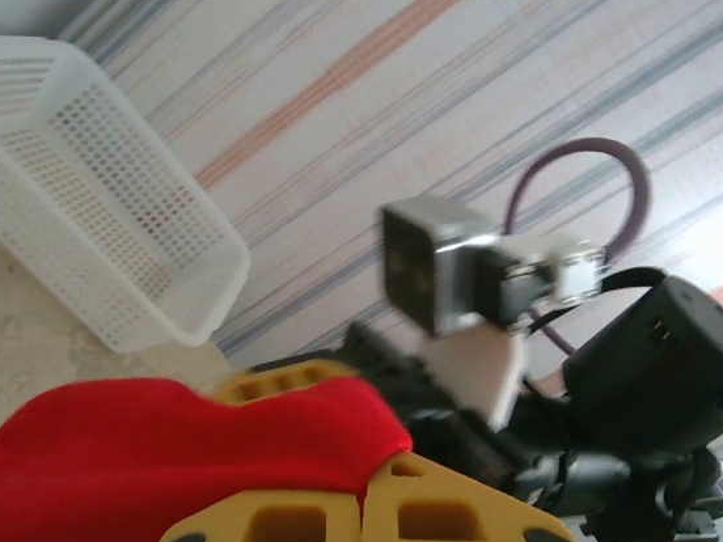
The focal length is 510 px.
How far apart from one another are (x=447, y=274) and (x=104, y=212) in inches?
24.25

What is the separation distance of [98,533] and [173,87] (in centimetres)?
74.6

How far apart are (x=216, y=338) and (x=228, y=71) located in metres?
0.395

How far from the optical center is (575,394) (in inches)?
8.22

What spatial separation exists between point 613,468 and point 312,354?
0.129 meters

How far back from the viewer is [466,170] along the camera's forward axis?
2.264 ft

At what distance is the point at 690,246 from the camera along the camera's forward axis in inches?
26.26

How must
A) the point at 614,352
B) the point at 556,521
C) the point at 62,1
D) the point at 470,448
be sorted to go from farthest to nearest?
the point at 62,1
the point at 614,352
the point at 470,448
the point at 556,521

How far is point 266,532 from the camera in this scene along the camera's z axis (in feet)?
0.232

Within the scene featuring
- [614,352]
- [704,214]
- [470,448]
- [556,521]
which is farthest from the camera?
[704,214]

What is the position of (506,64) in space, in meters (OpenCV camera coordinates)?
(0.184, -0.263, 0.657)

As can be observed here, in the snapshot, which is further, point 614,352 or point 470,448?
point 614,352

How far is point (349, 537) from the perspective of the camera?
0.062 metres

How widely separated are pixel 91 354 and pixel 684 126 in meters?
0.744

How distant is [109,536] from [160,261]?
0.657 metres

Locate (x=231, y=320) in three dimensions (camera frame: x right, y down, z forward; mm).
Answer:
(-202, 76, 787)

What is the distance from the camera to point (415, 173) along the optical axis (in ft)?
2.300

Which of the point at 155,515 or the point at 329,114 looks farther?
the point at 329,114

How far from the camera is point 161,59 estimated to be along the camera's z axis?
72.0 centimetres

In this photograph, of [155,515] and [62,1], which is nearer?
[155,515]

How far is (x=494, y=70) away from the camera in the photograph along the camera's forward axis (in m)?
0.660

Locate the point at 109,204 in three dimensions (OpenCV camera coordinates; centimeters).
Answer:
(-33.3, -8.7, 66.8)

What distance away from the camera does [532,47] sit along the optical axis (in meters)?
0.648
